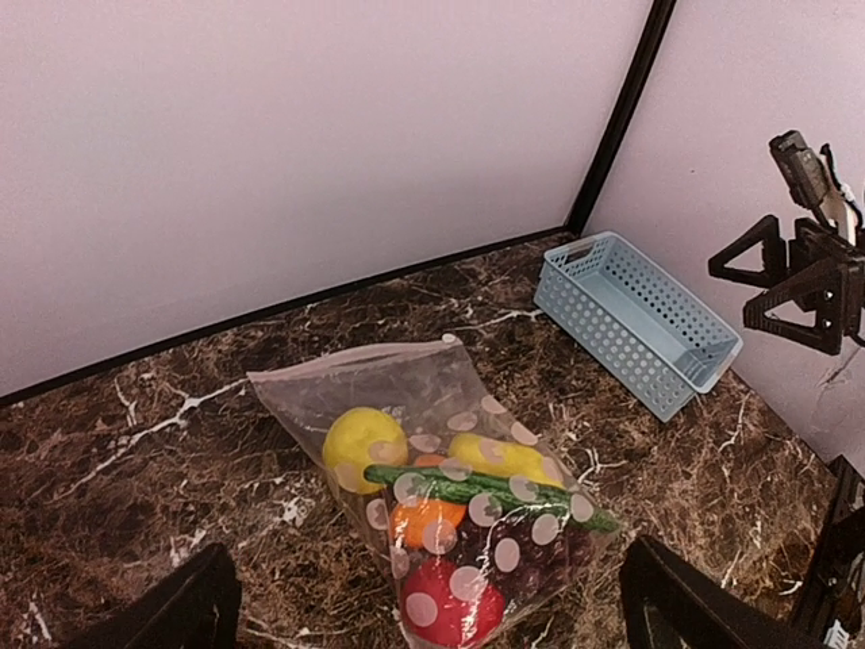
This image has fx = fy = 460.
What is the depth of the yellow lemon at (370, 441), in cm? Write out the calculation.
Physical span ≈ 7.2 cm
Edge pixels: (337, 476), (394, 418)
Span in pixels = sqrt((394 - 337)^2 + (476 - 418)^2) = 81 px
Distance from the camera = focal length * physical span / span in pixels = 460 * 7.2 / 81 = 40.9 cm
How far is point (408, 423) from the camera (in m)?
0.484
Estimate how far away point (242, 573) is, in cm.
33.5
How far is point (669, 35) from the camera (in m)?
0.640
